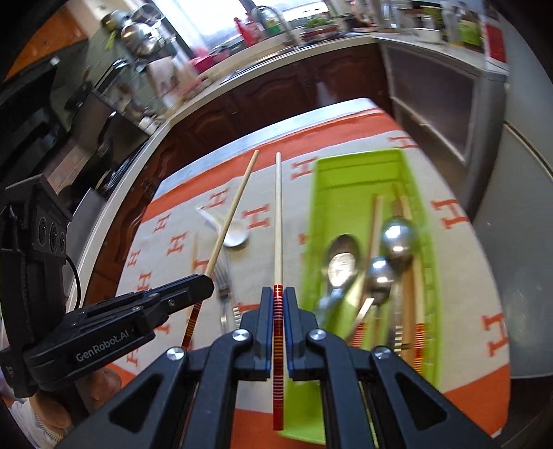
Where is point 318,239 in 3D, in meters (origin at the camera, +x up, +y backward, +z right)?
(-0.001, -0.216, 0.042)

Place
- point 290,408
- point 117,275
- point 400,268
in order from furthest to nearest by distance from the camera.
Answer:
point 117,275
point 400,268
point 290,408

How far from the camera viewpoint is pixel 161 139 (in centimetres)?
79.9

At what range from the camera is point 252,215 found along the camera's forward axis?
0.32 meters

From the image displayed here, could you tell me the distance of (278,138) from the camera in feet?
1.41

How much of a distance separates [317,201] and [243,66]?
1.41 metres

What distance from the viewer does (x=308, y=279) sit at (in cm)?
18.2

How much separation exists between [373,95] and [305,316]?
1.11 m

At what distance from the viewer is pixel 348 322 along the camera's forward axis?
181 mm

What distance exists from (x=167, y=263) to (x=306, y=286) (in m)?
0.29

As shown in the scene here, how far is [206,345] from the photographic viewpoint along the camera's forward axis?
231mm

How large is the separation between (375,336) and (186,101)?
1470mm

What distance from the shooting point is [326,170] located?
10.33 inches

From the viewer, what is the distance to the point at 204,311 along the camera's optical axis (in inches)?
10.27

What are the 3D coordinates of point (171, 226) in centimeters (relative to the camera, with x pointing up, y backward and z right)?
(2.6, -41.8, -23.0)

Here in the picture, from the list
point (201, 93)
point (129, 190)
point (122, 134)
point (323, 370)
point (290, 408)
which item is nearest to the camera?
point (323, 370)

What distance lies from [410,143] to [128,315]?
0.39 meters

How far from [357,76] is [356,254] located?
96.8cm

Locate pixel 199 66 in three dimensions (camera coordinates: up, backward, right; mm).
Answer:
(1196, -1032, -541)

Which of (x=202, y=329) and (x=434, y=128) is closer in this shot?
(x=202, y=329)

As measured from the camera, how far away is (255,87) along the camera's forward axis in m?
0.78

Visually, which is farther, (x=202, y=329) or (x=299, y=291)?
(x=202, y=329)

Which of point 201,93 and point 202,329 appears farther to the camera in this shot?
point 201,93
